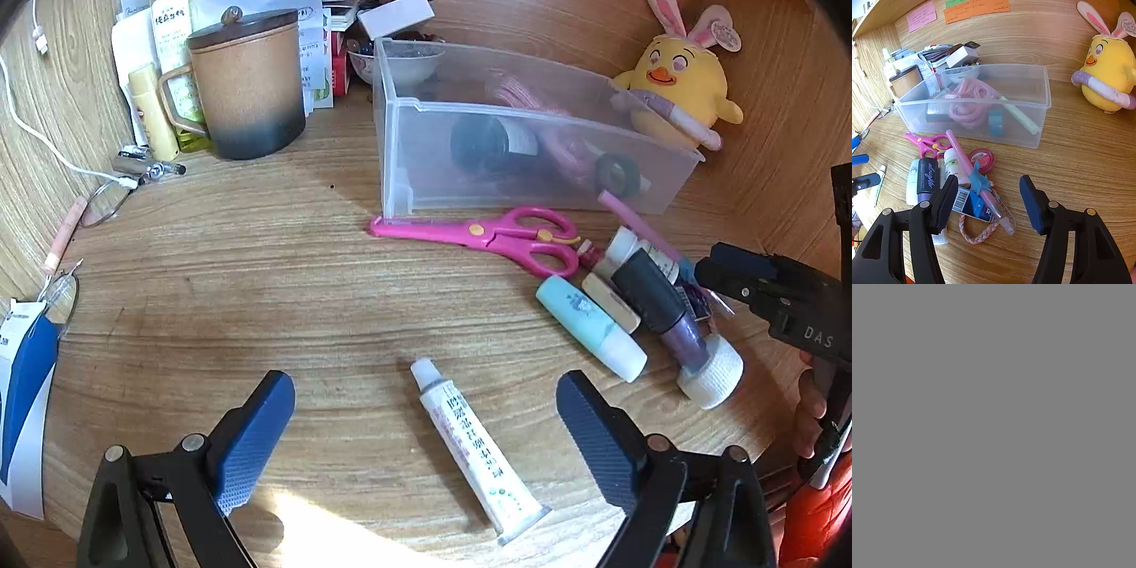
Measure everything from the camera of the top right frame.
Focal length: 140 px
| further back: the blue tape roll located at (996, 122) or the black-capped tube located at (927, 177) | the blue tape roll |
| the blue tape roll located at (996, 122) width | 2 centimetres |
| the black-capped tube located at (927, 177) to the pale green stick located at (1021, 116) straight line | 12 centimetres |
